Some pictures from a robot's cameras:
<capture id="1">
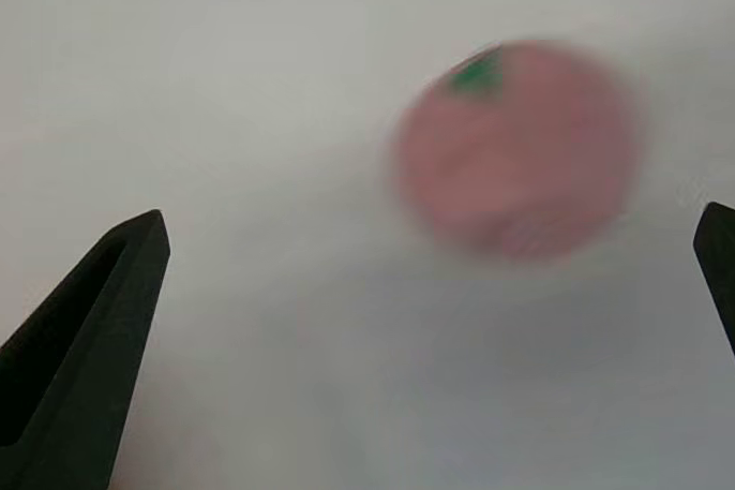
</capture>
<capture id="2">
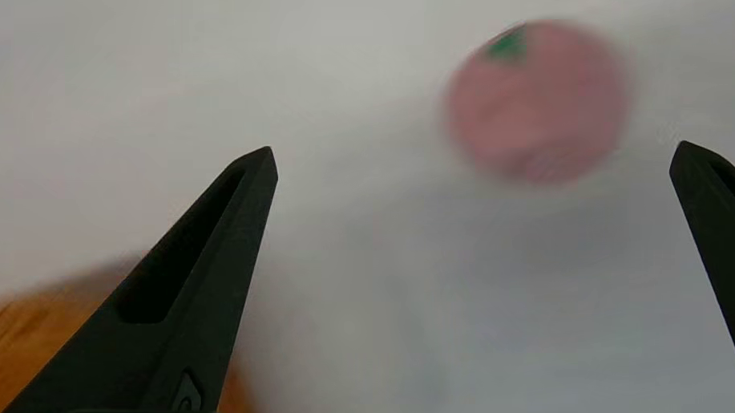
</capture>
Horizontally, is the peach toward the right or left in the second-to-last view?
right
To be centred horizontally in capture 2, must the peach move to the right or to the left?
left
